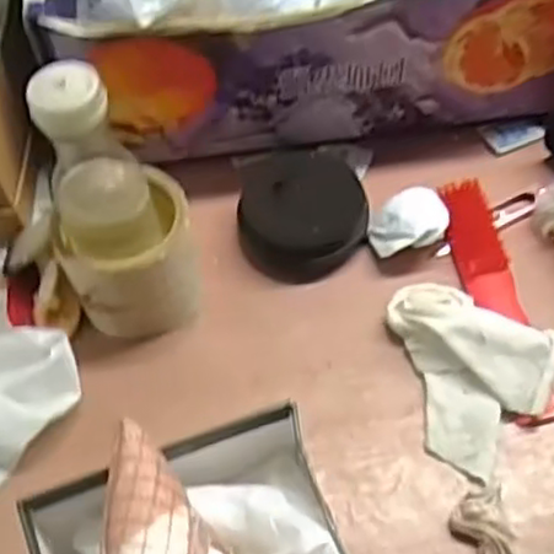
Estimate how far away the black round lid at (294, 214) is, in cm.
62.6
